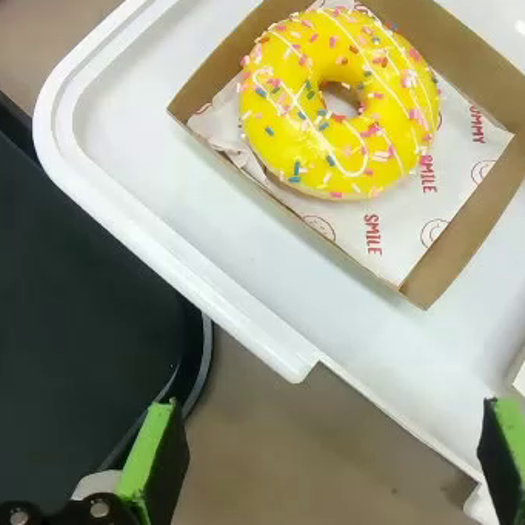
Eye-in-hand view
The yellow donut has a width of 9.0 cm.
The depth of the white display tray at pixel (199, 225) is 25.1 cm.
